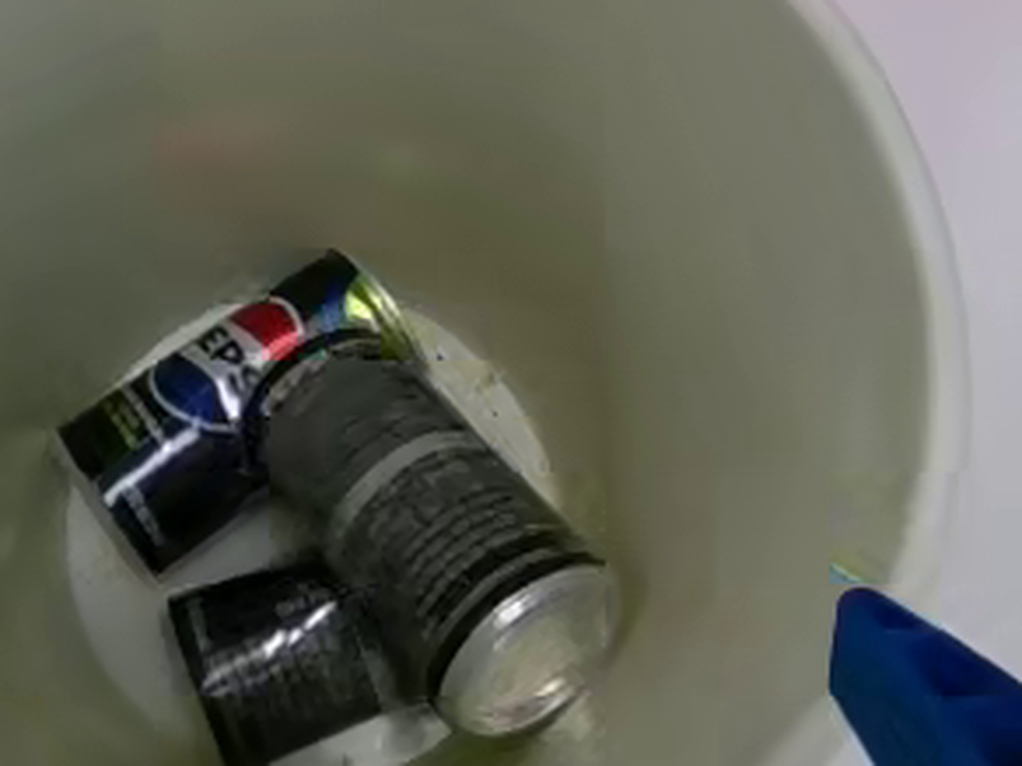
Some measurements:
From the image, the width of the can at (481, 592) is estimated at 1.9 inches.
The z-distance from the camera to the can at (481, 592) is 12.5 inches.
